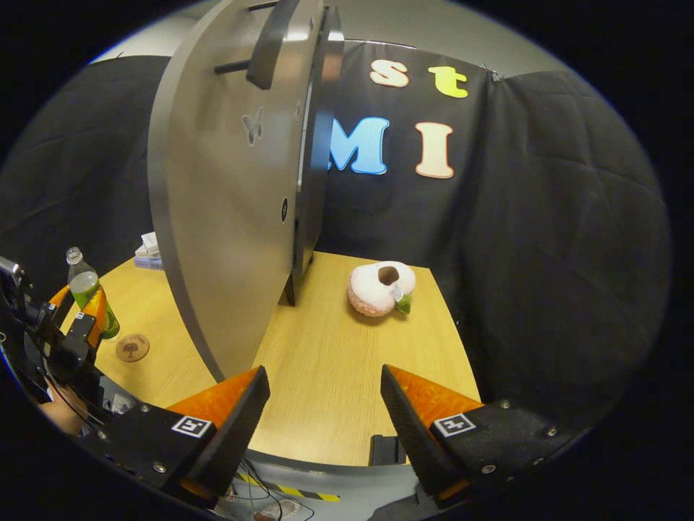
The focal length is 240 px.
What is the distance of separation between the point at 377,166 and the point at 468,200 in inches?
15.54

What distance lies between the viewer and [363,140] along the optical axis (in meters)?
0.764

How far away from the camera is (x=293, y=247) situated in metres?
0.452

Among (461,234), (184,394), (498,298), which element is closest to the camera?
(184,394)

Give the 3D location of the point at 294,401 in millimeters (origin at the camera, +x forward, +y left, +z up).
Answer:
(302, 79, -260)

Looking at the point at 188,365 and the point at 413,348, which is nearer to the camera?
the point at 188,365

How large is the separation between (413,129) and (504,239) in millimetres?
577

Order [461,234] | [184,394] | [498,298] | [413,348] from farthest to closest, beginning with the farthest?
[461,234]
[498,298]
[413,348]
[184,394]

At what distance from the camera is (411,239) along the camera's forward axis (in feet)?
2.890

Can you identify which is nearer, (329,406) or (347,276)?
(329,406)

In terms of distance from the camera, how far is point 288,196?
339 mm

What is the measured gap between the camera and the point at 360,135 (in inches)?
29.84

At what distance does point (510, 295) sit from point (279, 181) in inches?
29.83

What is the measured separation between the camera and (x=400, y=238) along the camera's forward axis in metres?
0.882

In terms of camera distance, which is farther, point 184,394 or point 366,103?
point 366,103

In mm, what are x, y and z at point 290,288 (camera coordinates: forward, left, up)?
(531, 134, -75)

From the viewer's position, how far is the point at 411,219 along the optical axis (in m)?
0.855

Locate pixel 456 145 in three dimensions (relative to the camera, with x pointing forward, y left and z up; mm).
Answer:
(752, -455, 522)

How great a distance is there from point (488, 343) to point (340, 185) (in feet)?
2.765

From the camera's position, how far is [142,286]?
47.4cm

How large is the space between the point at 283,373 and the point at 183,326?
258 millimetres

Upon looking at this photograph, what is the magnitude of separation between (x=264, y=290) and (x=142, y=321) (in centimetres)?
40.5

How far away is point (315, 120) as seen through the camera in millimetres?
338
